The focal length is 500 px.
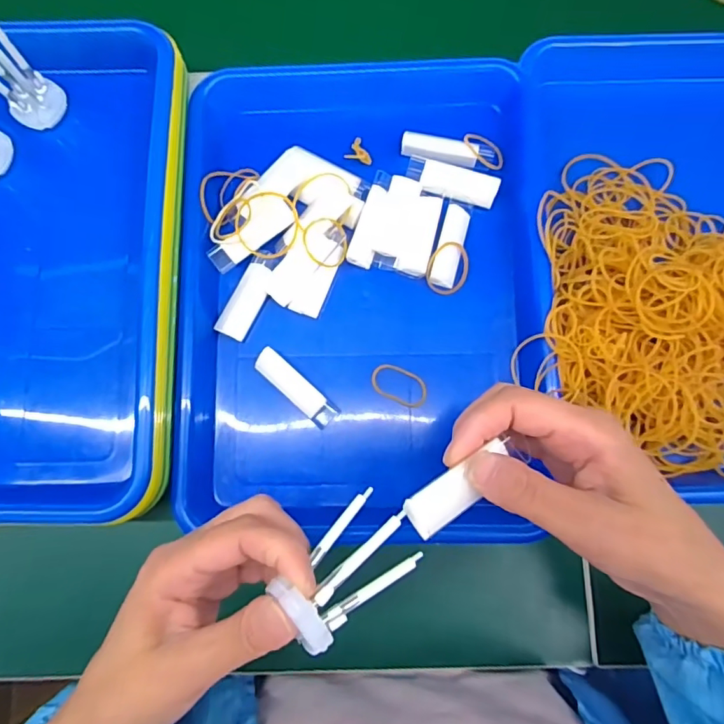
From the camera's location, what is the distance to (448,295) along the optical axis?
0.357m

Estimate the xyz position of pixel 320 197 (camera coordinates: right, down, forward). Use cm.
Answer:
(-2.9, -11.7, 35.4)

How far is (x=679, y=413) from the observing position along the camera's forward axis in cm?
32.1

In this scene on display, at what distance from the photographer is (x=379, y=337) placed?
0.357 metres

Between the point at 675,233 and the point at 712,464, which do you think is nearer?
the point at 712,464

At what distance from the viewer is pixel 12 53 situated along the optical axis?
12.58 inches

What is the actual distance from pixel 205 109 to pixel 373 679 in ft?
1.340

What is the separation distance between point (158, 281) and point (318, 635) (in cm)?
22.4

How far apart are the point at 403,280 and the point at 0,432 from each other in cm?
37.3

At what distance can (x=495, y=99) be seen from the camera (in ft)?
1.198

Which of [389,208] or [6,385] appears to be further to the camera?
[6,385]

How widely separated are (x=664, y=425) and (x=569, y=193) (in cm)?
17.5

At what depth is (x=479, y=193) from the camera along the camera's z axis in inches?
14.09

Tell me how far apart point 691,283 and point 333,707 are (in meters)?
0.337

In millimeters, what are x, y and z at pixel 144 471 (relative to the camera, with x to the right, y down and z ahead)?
(-128, 65, 295)

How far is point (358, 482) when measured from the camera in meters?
0.344

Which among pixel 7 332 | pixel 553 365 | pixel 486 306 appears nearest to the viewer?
pixel 553 365

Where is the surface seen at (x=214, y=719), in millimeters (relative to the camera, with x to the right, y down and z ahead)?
(-82, 200, 280)

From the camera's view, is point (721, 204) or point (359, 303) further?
point (721, 204)

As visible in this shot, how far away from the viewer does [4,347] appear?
0.438 meters

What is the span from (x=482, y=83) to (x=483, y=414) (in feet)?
0.863

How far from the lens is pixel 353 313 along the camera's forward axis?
1.175 ft

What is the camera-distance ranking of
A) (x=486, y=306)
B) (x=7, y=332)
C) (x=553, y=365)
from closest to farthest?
(x=553, y=365) → (x=486, y=306) → (x=7, y=332)
